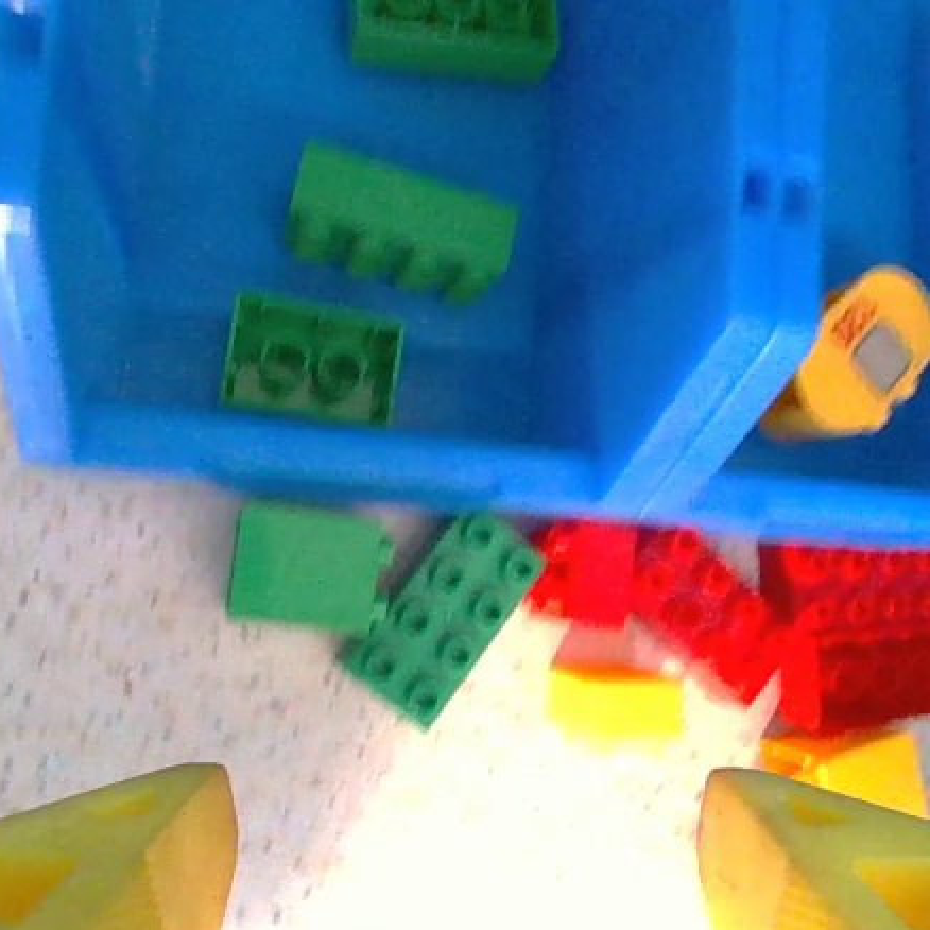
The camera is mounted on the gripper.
[request] Would the left arm have the shorter reach to the yellow brick at column 871, row 765, if arms stood at the photo's left and right edges?
[reply] No.
[request] If the image is revealed gradually from the bottom up, which of the green lego at column 372, row 217 or the yellow brick at column 871, row 765 appears first?
[reply] The yellow brick.
[request] If someone who confuses left with right were asked to point at the object on the right here, which would they point at, the green brick at column 300, row 359 or the yellow brick at column 871, row 765?
[reply] The green brick.
